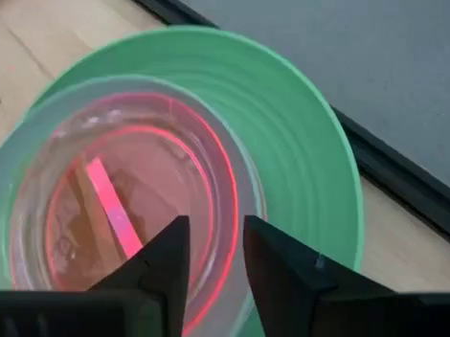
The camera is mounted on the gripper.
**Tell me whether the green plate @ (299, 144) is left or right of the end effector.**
Right.

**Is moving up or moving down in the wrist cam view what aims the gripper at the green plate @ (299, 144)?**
Up.

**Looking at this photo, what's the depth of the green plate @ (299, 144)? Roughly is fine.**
169 millimetres.

